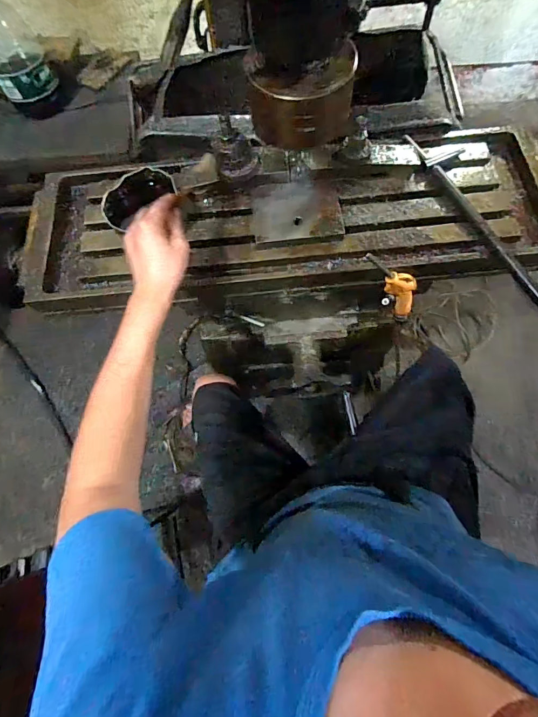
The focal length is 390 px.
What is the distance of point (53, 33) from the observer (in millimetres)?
1323

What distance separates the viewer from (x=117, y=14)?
1.267 meters

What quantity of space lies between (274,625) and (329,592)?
0.152 feet

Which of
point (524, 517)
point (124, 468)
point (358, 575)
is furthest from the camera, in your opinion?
point (524, 517)

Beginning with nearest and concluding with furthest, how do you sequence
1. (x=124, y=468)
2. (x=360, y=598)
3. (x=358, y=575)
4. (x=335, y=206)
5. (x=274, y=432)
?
(x=360, y=598)
(x=358, y=575)
(x=124, y=468)
(x=335, y=206)
(x=274, y=432)

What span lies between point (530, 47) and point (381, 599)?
84.28 inches

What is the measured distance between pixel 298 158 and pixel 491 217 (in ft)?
0.992

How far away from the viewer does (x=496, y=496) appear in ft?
4.372

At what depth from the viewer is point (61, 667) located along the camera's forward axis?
24.2 centimetres

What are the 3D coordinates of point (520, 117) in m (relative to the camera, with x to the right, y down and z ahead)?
(1.227, -1.185, 1.755)

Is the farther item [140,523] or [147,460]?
[147,460]

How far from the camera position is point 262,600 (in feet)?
0.985

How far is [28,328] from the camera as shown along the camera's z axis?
1386 mm

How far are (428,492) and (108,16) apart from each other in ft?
5.912

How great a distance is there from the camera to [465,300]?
1413 mm

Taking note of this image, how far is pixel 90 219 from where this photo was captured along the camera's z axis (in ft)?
1.919

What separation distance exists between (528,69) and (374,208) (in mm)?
1744

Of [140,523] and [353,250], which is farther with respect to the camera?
[353,250]

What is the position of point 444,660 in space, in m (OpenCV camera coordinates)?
(0.090, 0.151, 0.218)

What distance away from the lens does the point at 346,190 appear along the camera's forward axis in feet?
1.870

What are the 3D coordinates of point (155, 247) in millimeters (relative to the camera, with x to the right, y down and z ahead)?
(-123, -124, 407)

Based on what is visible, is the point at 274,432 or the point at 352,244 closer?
the point at 352,244

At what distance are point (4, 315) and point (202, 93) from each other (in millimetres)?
1224
